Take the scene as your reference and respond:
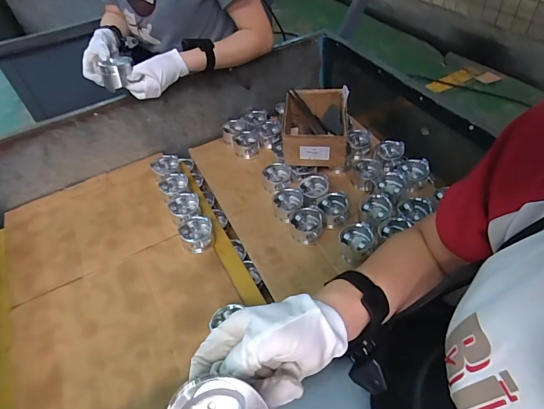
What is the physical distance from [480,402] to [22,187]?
1.037 m

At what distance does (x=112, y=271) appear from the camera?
2.642 feet

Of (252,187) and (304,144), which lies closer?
(304,144)

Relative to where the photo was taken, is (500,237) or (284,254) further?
(284,254)

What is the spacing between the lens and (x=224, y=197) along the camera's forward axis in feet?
3.039

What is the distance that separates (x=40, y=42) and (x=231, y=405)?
142.1cm

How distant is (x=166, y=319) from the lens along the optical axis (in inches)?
28.55

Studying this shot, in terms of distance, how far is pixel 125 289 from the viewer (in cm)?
77.4

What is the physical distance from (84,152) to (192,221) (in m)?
0.370

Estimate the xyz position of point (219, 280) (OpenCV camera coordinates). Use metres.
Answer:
(-0.110, 0.158, 0.765)

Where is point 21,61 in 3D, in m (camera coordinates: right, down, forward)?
(-0.865, -0.493, 1.268)

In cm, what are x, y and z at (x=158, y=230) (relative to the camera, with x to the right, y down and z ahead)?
(-26.7, 6.0, 86.3)

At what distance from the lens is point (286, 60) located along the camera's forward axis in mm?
1046

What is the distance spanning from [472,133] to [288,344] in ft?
2.148

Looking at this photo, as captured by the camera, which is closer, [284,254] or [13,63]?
[284,254]

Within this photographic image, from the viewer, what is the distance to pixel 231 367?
0.869 ft

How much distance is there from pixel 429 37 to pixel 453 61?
0.883 feet

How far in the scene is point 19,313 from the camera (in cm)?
74.6

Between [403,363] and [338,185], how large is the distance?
0.620 m

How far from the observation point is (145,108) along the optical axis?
0.952 m

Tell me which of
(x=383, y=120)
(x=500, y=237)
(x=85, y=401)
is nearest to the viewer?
(x=500, y=237)

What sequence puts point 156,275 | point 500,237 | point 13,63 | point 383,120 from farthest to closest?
point 383,120 → point 13,63 → point 156,275 → point 500,237

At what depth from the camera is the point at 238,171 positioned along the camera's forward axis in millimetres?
1004
